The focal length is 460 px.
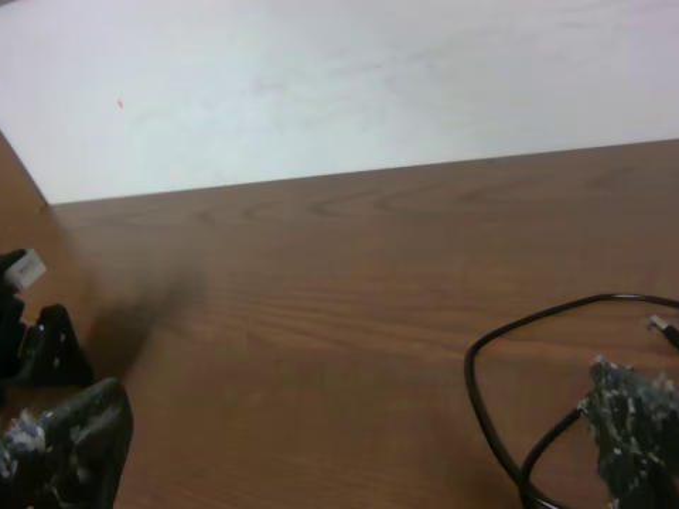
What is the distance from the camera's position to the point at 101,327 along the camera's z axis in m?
0.495

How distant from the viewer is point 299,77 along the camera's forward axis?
622 mm

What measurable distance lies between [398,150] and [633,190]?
0.291 meters

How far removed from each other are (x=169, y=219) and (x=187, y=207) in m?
0.038

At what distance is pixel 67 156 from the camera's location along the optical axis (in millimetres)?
898

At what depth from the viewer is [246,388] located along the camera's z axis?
356 millimetres

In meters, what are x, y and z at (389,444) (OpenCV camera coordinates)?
(0.031, 0.116, 0.280)

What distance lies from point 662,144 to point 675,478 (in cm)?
55.0

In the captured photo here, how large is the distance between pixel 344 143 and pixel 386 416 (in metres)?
0.443

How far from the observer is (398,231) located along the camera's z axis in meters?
0.498

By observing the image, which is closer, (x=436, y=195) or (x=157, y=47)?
(x=436, y=195)

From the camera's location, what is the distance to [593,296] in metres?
0.339

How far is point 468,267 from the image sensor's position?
16.07 inches

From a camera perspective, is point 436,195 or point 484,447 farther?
point 436,195

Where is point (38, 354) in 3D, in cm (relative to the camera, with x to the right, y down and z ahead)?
(-22.5, 7.5, 34.5)

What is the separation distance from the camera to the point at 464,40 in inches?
20.56

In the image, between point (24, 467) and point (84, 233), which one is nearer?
point (24, 467)
